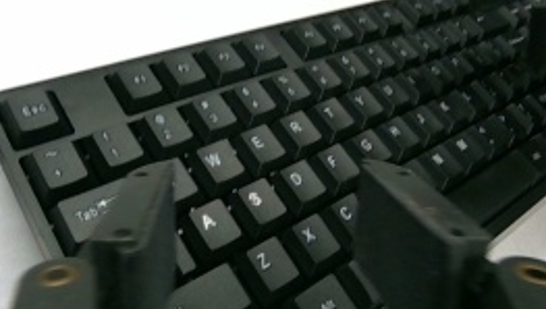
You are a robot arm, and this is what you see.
Seen from the camera, which is farther off, the surface at (125, 256) or the surface at (262, 21)? -> surface at (262, 21)
please estimate depth for the surface at (499, 179)
Give it in cm. Just the number. -> 20.2
Measure the surface at (262, 21) to the surface at (133, 289), straight line. Give it in cm. Just the number. -> 19.6
Out of the surface at (133, 289) and the surface at (52, 202), which one is the farther away? -> surface at (52, 202)
What's the range from the camera to the surface at (366, 225)? Give it in cm. Just the number. -> 9.7
Next, the distance between the surface at (52, 202) and the surface at (366, 225). Give it in cm. Just the number. -> 9.0
the depth at the surface at (113, 222)? Give it in cm. Just the number. -> 7.4
So how far is the surface at (499, 179) from the surface at (113, 222)? Give it in cm. Just the number. -> 17.8
